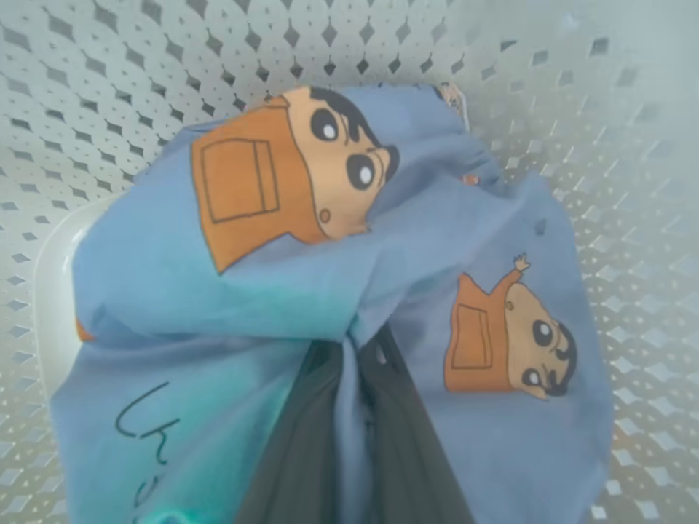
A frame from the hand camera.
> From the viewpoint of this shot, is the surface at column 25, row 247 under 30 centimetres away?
Yes.
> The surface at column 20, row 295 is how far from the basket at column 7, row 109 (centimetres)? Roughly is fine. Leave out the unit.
9
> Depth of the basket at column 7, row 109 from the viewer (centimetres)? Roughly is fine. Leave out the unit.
11
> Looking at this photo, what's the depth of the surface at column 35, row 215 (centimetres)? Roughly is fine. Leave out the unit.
15
